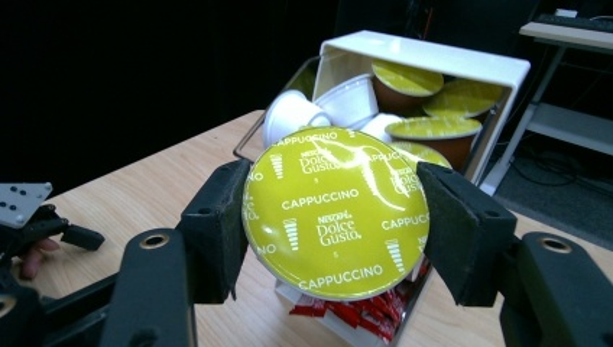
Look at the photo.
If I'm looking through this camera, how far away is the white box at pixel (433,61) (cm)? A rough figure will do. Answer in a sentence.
The depth at the white box at pixel (433,61) is 21 centimeters.
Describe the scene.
A dark gripper holds a coffee capsule with a yellow-green lid above a light wooden table. Behind it, a tilted white container holds more capsules, some white and some brown with yellow-green lids, and there are small red packets below. The background is mostly dark, with part of a desk at the right.
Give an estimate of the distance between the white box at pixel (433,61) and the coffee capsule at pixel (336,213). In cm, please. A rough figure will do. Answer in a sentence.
The white box at pixel (433,61) and the coffee capsule at pixel (336,213) sit about 17 centimeters from each other.
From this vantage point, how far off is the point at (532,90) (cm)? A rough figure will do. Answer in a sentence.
The distance between the lens and the point at (532,90) is 158 centimeters.
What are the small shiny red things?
Small red wrapped packets
